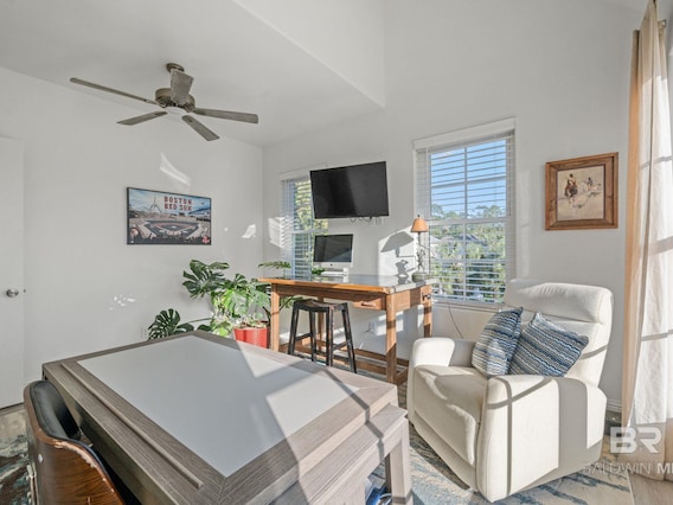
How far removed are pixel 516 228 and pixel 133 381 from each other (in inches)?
107

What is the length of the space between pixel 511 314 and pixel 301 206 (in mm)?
2977

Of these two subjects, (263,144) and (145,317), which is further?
(263,144)

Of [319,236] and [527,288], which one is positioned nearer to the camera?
[527,288]

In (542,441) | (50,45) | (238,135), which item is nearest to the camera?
(542,441)

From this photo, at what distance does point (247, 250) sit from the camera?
4665mm

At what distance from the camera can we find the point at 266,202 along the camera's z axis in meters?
4.83

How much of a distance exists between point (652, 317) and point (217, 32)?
10.2 feet

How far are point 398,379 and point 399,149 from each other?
7.22 ft

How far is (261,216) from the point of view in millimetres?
4855

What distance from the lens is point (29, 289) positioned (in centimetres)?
296

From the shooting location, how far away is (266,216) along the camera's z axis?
191 inches

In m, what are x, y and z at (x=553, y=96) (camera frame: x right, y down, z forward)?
(1.65, -1.18, 2.53)

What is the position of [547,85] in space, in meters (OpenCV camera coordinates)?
(1.63, -1.28, 2.56)

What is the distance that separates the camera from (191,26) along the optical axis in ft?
7.55

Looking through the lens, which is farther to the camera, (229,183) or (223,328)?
(229,183)

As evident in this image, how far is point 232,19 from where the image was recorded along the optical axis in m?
2.24

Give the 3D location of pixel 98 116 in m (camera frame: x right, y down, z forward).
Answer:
(-2.26, -1.29, 3.36)

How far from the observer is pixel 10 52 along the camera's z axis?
8.65 ft

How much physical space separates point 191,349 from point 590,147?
286cm

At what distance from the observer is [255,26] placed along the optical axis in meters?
2.31

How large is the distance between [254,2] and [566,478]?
3.28m

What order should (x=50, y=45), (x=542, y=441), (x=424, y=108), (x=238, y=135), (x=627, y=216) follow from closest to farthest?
1. (x=542, y=441)
2. (x=627, y=216)
3. (x=50, y=45)
4. (x=424, y=108)
5. (x=238, y=135)
